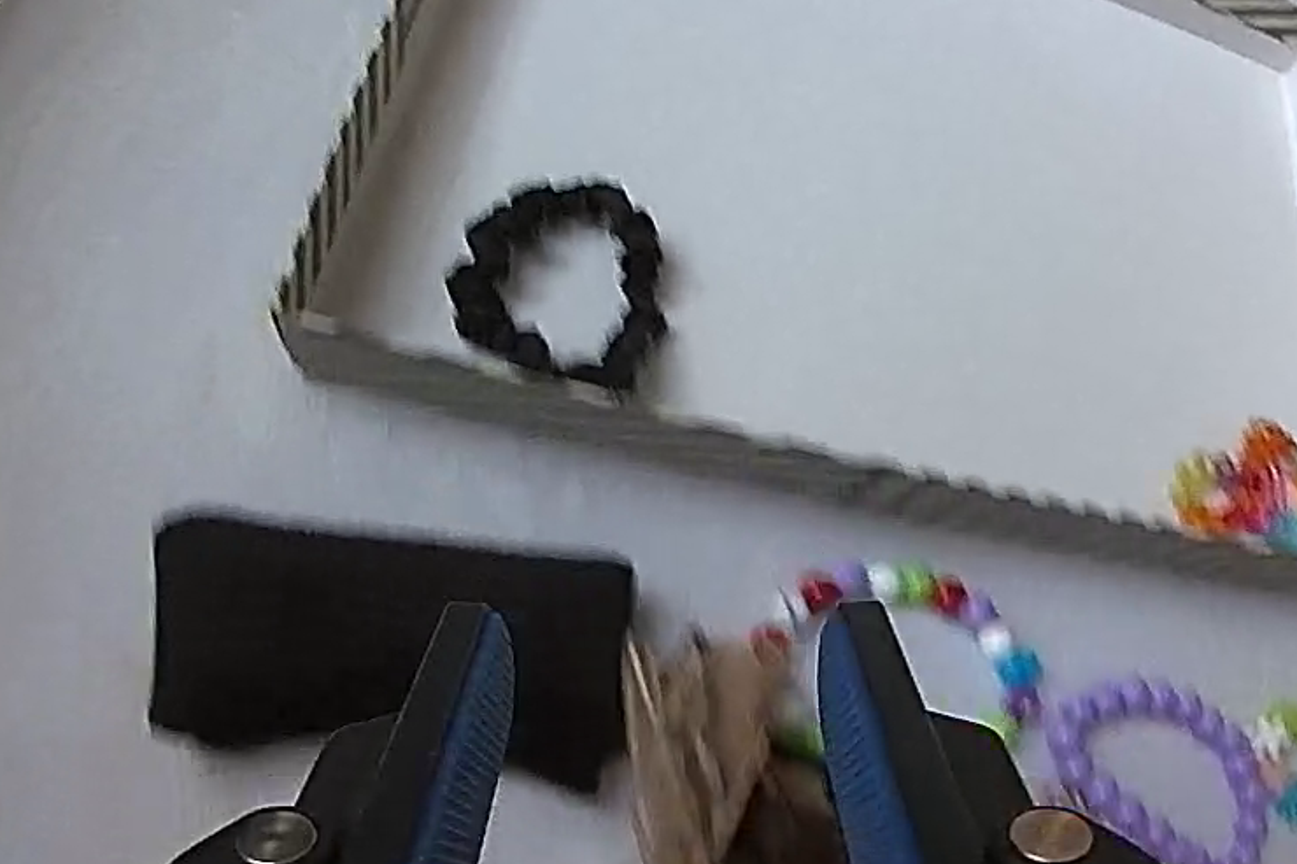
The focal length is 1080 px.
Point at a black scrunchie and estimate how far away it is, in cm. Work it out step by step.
Pixel: (537, 212)
Endpoints: (467, 231), (664, 318)
Size in the image = √((664 - 467)² + (318 - 231)²) = 215 px
Actual size ≈ 5.7 cm
Depth = focal length × actual size / size in the image = 1080 × 5.7 / 215 = 28.6 cm
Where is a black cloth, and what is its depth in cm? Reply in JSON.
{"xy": [283, 631], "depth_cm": 21.5}
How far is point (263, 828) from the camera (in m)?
0.076
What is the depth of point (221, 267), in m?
0.281
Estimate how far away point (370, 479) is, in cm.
26.3
